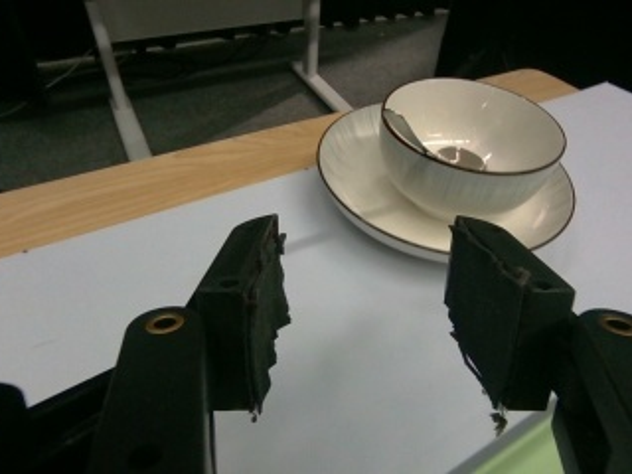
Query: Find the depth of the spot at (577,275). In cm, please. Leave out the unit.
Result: 27.8
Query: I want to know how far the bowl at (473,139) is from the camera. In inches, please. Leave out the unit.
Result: 12.3
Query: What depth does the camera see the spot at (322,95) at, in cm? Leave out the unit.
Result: 166.9
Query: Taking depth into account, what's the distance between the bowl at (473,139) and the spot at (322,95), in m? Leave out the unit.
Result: 1.442
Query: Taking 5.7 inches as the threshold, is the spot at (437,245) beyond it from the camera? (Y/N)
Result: Y.
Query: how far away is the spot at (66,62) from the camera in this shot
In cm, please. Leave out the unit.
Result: 179.9
